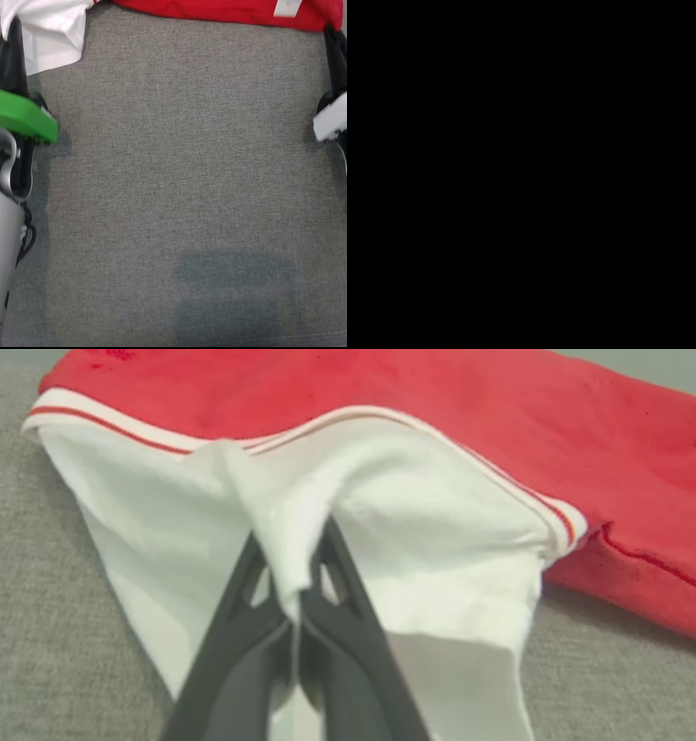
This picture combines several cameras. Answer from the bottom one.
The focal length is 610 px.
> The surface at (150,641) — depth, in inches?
The surface at (150,641) sits about 5.3 inches away.
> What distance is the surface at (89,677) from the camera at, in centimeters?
I'd estimate 12.8 centimeters.
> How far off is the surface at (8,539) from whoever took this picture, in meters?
Estimated at 0.147 meters.
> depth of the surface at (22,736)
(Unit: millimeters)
I'd say 115 millimeters.
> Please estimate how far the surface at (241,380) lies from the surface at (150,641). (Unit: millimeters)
Roughly 96 millimeters in a straight line.
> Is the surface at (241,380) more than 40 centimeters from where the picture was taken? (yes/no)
no
